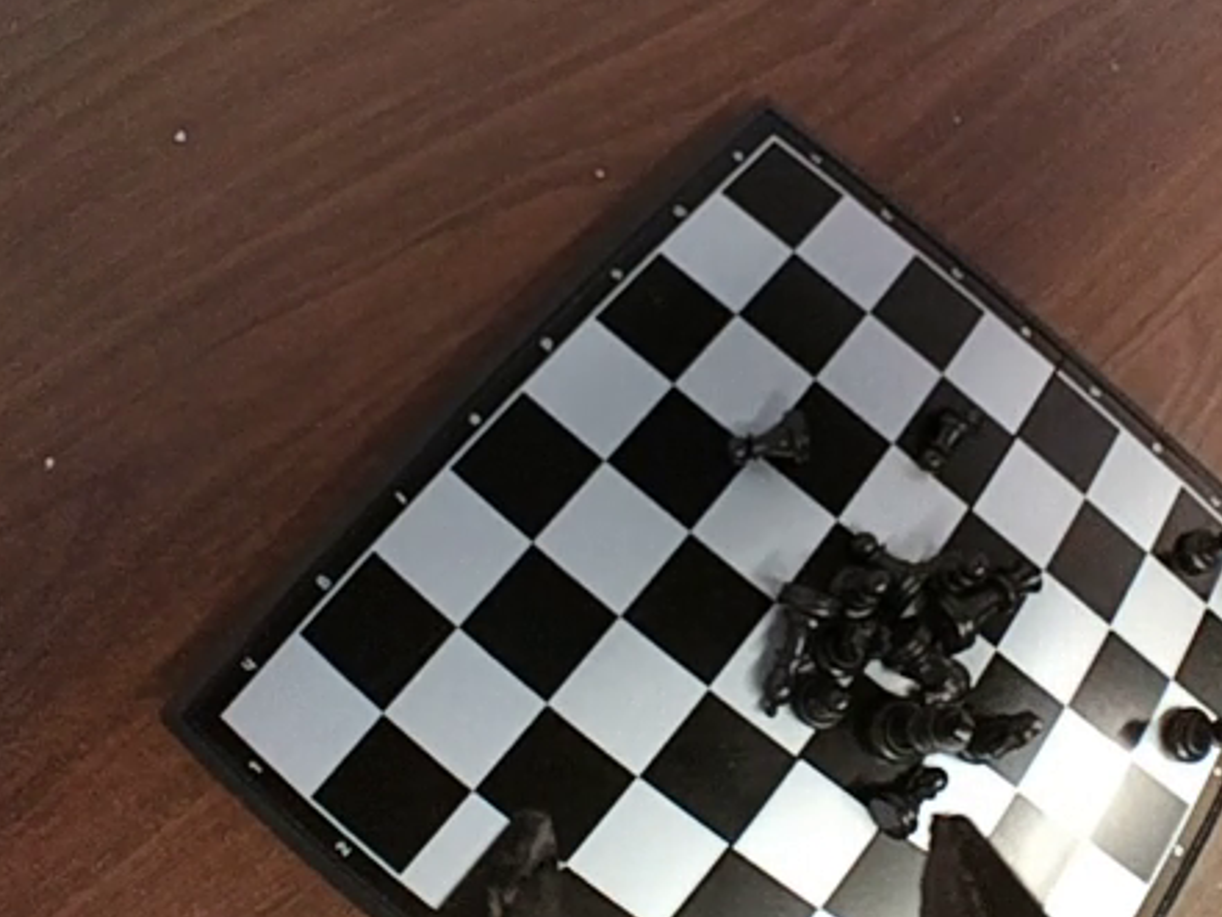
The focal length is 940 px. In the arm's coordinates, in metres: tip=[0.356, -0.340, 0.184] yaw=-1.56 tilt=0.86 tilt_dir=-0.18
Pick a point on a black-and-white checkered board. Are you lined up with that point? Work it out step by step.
Black-and-white checkered board: at (538, 633)
Where the gripper would land if lowered vertically: (617, 799)
Gap right in the picture ~ -0.023 m
Gap up in the picture ~ 0.045 m
Picture right, in the arm's axes = (cos(yaw), sin(yaw)) = (cos(-1.56), sin(-1.56)) = (0.011, -1.000)
Picture up, in the arm's axes = (-sin(yaw), cos(yaw)) = (1.000, 0.011)
Move = gap right * picture right + gap up * picture up = -0.023 * (0.011, -1.000) + 0.045 * (1.000, 0.011) = (0.045, 0.023) m
New position = tip + move = (0.356, -0.340) + (0.045, 0.023) = (0.401, -0.317) m
Length of the move = sqrt(0.045**2 + 0.023**2) = 0.051 m
Lined up (within 0.02 m)? 0.051 >= 0.02, so no
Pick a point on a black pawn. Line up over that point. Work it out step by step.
Black pawn: at (780, 444)
Where the gripper would land if lowered vertically: (617, 799)
Gap right in the picture ~ 0.042 m
Gap up in the picture ~ 0.102 m
Picture right, in the arm's axes = (cos(yaw), sin(yaw)) = (cos(-1.56), sin(-1.56)) = (0.011, -1.000)
Picture up, in the arm's axes = (-sin(yaw), cos(yaw)) = (1.000, 0.011)
Move = gap right * picture right + gap up * picture up = 0.042 * (0.011, -1.000) + 0.102 * (1.000, 0.011) = (0.102, -0.041) m
New position = tip + move = (0.356, -0.340) + (0.102, -0.041) = (0.458, -0.381) m
Length of the move = sqrt(0.102**2 + (-0.041)**2) = 0.110 m
Already lined up (within 0.02 m)? 0.110 >= 0.02, so no
